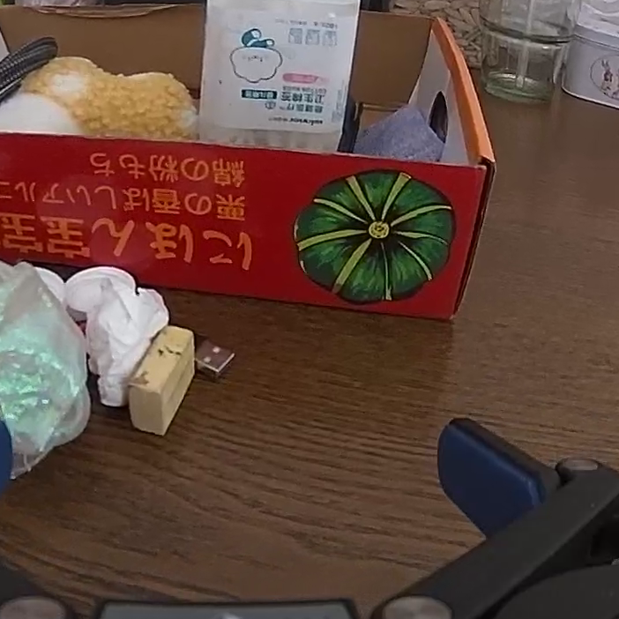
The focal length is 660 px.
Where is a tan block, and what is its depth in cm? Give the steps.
Position in the image: (162, 390)
Endpoints: (136, 428), (186, 329)
Size in pixels = sqrt((186 - 136)^2 + (428 - 329)^2) = 111 px
Real size ≈ 3.7 cm
Depth = focal length * real size / size in pixels = 660 * 3.7 / 111 = 22.0 cm
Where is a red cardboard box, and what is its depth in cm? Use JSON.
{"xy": [138, 213], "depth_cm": 25.4}
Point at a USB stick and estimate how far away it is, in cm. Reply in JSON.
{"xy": [215, 361], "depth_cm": 23.6}
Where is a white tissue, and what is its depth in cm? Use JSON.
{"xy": [130, 328], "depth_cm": 20.7}
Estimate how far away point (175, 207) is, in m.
0.248
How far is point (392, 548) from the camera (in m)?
0.176
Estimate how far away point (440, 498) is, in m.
0.189
